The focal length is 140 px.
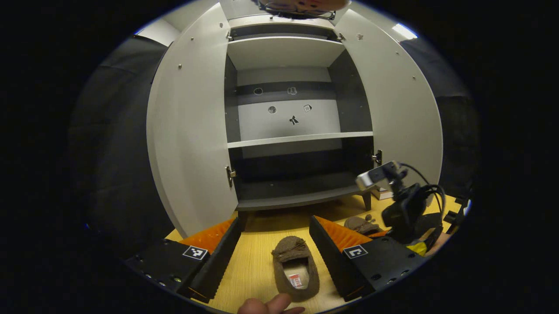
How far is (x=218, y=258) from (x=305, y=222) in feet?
1.48

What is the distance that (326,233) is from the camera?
102 millimetres

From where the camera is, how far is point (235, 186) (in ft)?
1.38

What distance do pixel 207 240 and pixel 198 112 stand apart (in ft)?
0.81

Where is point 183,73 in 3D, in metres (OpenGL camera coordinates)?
(-0.161, 0.164, -0.149)

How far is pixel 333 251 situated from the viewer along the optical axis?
2.97 inches

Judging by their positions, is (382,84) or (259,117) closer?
(382,84)

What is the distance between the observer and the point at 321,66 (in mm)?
588

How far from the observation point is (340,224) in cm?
40.3

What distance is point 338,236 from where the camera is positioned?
0.306 ft

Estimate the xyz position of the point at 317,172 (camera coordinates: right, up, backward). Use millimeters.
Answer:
(187, -68, -644)

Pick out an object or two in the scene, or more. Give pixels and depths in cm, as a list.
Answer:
- open shoe cabinet [297, 192]: 46.2 cm

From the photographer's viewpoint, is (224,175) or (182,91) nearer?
(182,91)

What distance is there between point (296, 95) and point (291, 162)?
375 millimetres

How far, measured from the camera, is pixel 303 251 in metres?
0.24

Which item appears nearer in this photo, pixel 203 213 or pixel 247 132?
pixel 203 213

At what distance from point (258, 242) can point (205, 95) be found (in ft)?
1.58

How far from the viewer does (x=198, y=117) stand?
0.23 metres
